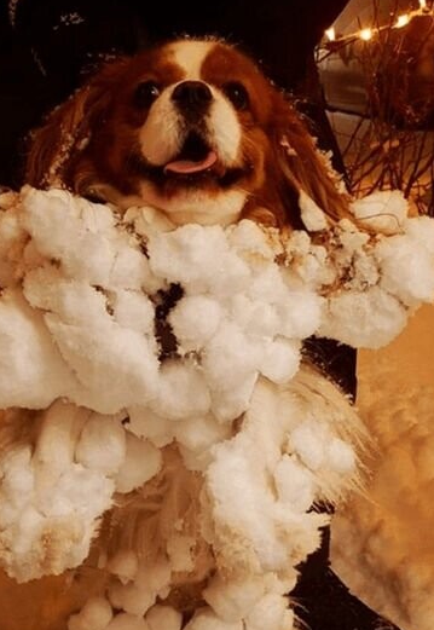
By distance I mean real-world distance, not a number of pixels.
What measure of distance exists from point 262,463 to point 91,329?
335mm

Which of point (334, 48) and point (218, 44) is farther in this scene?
point (334, 48)

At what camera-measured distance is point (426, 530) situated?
2.55 m

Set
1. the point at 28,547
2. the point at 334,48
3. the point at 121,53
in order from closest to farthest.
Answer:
the point at 28,547
the point at 121,53
the point at 334,48

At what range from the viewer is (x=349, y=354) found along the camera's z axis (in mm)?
2052

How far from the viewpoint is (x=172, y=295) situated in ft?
5.02

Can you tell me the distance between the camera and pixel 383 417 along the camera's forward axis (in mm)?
3056

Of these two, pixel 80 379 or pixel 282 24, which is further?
pixel 282 24

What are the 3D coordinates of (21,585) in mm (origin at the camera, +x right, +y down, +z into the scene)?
(-455, 628, 2423)

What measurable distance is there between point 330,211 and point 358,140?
391 centimetres

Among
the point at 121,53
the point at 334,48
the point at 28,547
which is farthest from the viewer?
the point at 334,48

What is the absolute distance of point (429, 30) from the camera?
189 inches

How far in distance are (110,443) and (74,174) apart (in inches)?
16.4

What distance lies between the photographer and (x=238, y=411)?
5.07ft

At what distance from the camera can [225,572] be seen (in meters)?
1.58

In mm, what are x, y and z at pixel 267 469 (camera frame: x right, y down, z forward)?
(76, 230, 1569)

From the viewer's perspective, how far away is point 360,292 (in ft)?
5.28

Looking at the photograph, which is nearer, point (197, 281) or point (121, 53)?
point (197, 281)

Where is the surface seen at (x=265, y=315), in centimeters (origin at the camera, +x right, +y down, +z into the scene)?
(7, 0, 153)

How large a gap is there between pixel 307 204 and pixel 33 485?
0.59 m

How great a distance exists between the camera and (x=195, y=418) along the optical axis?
1566mm

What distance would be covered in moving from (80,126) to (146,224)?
0.22 meters

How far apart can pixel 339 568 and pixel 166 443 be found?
101cm
